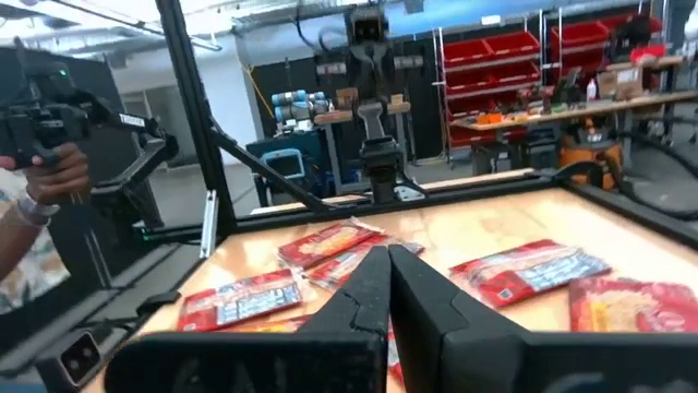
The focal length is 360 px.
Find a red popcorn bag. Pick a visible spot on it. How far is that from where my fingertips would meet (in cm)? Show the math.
Where the fingertips would meet: pixel (384, 260), depth ~ 10.9 cm
Red popcorn bag: pixel (340, 236), depth ~ 63.2 cm
Forward = object depth - fingertip depth = 63.2 - 10.9 = 52.3 cm
Right of the fingertips ~ -2.7 cm
Down from the fingertips ~ 4.6 cm
Total distance = sqrt(forward**2 + right**2 + down**2) = sqrt(52.3**2 + (-2.7)**2 + 4.6**2) = 52.6 cm
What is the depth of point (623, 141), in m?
3.011
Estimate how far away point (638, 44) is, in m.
3.709
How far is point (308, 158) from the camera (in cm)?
284.5
